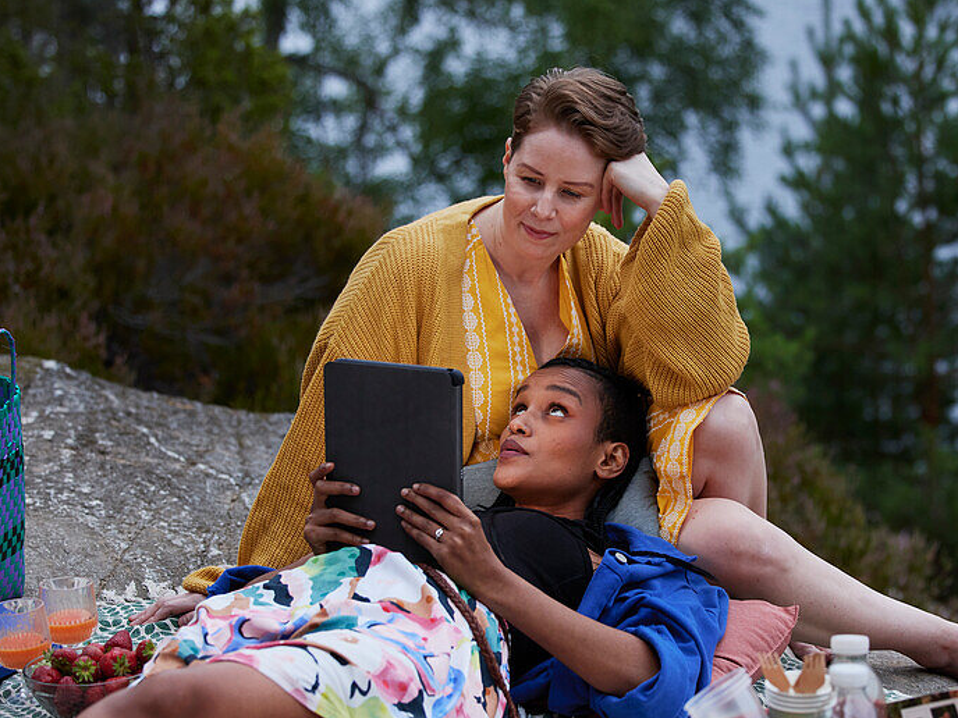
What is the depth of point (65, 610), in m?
2.982
